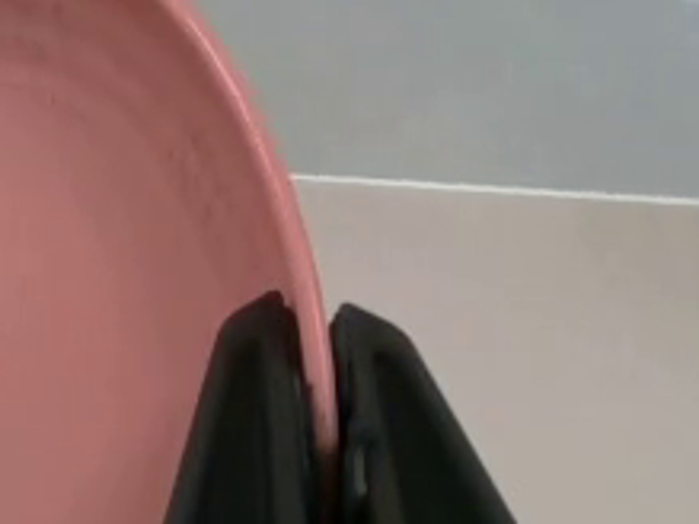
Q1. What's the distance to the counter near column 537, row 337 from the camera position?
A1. 0.602 meters

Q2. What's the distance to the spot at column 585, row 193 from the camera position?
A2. 0.738 meters

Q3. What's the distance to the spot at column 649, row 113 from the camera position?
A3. 0.707 meters

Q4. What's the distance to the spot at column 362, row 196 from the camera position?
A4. 0.743 meters

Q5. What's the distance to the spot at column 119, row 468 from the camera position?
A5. 0.156 meters

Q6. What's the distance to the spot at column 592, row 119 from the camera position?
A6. 0.719 meters

